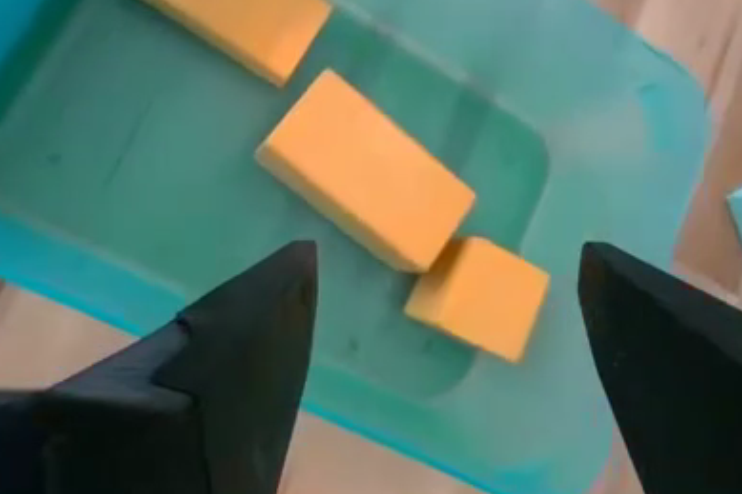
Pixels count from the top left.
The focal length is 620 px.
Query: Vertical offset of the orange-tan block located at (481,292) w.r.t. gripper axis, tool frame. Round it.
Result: 4 cm down
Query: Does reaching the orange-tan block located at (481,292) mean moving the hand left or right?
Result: Right
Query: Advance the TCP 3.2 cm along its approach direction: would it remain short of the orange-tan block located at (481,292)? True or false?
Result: True
